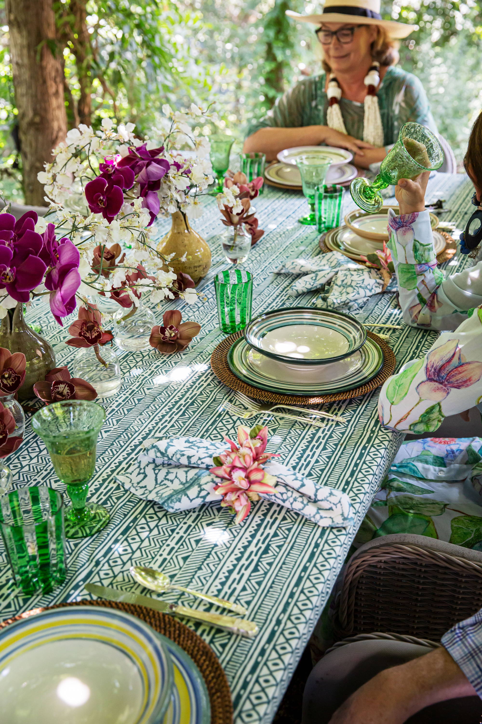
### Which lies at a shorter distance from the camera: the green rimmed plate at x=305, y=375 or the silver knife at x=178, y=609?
The silver knife.

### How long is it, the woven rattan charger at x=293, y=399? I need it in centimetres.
30.5cm.

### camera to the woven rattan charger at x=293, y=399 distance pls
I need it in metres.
1.546m.

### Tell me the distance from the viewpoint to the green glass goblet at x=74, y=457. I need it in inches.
49.7in.

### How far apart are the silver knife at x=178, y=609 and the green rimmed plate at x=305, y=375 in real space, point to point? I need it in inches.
22.0in.

